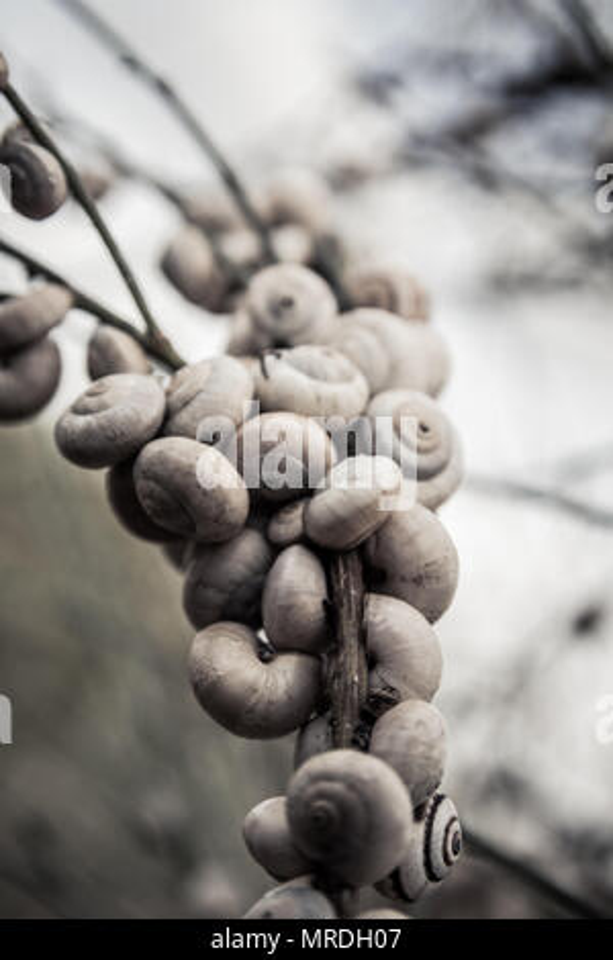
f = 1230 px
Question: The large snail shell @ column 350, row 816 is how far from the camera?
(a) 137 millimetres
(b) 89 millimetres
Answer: (a) 137 millimetres

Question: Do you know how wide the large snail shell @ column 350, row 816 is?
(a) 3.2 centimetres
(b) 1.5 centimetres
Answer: (b) 1.5 centimetres

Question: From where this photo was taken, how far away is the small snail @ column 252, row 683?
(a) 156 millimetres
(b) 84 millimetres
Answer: (a) 156 millimetres

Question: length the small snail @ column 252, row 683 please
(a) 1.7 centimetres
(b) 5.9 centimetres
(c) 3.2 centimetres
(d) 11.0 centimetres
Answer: (a) 1.7 centimetres

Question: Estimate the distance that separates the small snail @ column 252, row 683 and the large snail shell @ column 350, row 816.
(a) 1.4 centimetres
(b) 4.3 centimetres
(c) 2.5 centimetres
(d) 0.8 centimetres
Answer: (c) 2.5 centimetres

